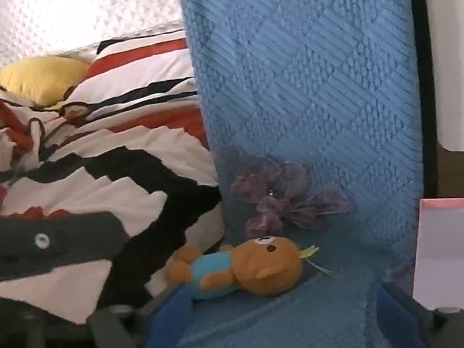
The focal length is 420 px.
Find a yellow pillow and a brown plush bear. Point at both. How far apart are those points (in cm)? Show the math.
Yellow pillow: at (41, 79), depth ≈ 132.8 cm
Brown plush bear: at (265, 267), depth ≈ 60.9 cm
Difference across the image ≈ 100.0 cm
Depth difference = 132.8 − 60.9 = 71.9 cm
Distance = √(difference across the image² + depth difference²) = √(100.0² + 71.9²) = 123.2 cm
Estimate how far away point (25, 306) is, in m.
0.49
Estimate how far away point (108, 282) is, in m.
0.58
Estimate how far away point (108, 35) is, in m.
1.33
